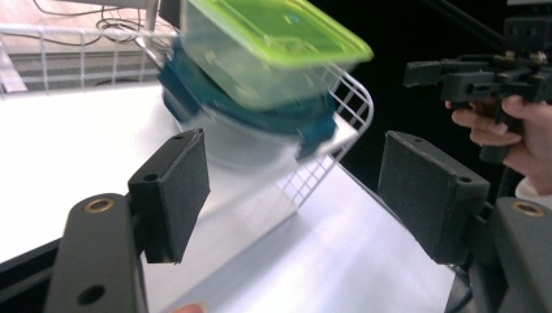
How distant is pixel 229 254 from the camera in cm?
39.6

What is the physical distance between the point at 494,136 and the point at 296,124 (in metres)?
0.24

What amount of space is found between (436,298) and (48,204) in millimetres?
608

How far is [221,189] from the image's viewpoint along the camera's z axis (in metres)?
0.22

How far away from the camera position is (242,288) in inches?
15.16

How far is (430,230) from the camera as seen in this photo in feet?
0.28

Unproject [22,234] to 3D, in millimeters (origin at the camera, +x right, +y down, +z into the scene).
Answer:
(-140, 43, 155)

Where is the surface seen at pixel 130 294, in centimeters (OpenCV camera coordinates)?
(-2.4, 2.3, 4.7)

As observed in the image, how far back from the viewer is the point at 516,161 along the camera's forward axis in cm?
31.3

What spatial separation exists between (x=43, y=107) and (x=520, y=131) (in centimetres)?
44.2

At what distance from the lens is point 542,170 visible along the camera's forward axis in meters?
0.31

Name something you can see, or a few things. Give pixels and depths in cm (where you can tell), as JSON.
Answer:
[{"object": "teal lid", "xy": [261, 124], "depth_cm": 19.6}, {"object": "green lid", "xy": [274, 46]}]

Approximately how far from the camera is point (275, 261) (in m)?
0.44

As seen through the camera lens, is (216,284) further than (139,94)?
Yes

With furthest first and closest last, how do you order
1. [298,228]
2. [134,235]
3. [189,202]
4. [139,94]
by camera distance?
[298,228]
[139,94]
[189,202]
[134,235]

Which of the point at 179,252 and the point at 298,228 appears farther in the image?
the point at 298,228

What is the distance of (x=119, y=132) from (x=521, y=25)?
378mm

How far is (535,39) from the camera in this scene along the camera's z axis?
0.26 meters
